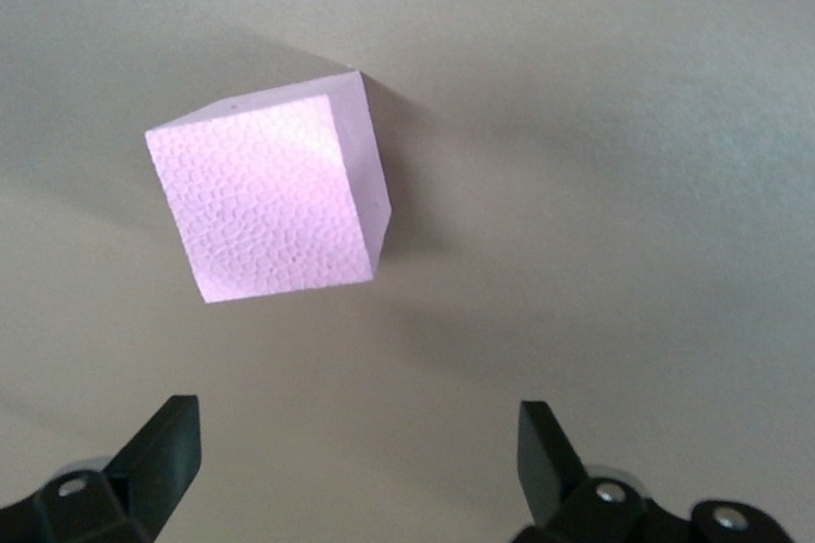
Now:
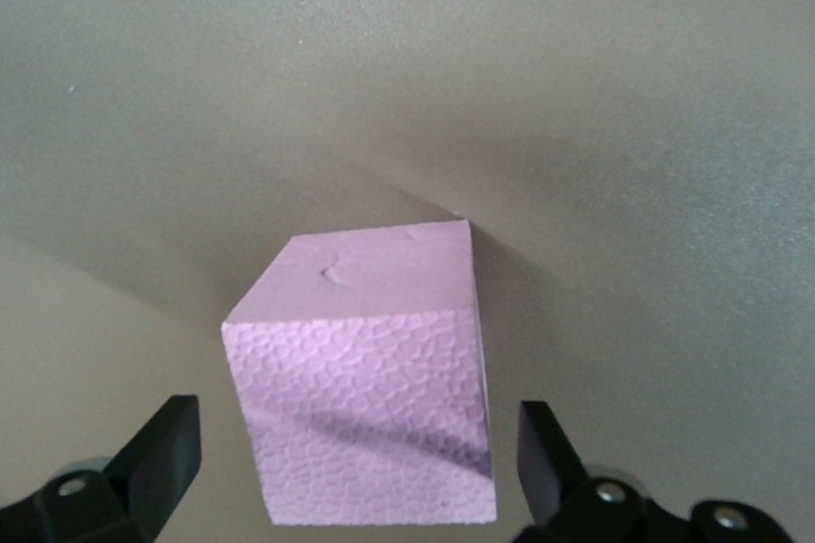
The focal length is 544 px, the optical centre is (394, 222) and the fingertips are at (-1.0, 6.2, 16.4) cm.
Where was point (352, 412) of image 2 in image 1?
[251, 195]
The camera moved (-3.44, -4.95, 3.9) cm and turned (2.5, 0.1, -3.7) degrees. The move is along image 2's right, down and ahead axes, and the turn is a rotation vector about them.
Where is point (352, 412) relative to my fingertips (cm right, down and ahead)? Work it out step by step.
Match in image 1: (251, 195)
Lens distortion: small
Corrected for the turn = (251, 195) rotated by (-2.5, -0.1, 3.7) degrees = (251, 210)
Disparity in y = 210 − 412 = -202 px
Pixels from centre = 210 − 222 = -12 px
Depth = (focal length × move down − pixels from centre × move ahead) / disparity = (544 × (-4.95) − (-12) × 3.9) / (-202) = (-2692.8 − (-46.8)) / (-202) = -2646 / (-202) = 13.1 cm
Right of the camera = (x − centre x) × depth / focal length = (352 − 394) × 13.1 / 544 = -1.0 cm
Down from the camera = (y − centre y) × depth / focal length = (412 − 222) × 13.1 / 544 = 4.6 cm
From the fingertips = (right, down, depth) − fingertips = (-1.0, 4.6, 13.1) − (-1.0, 6.2, 16.4) = (0.0, -1.6, -3.3) cm
Between the fingers? no
